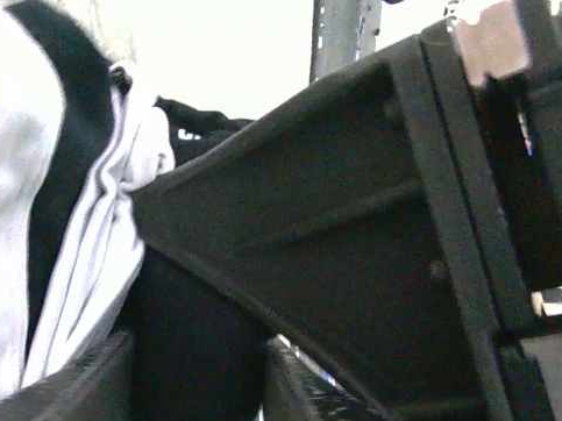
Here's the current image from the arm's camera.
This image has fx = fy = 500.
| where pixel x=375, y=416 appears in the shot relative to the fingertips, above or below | Below. |
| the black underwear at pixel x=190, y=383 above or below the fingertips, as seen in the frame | Below. |
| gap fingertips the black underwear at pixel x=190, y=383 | 24 millimetres. |
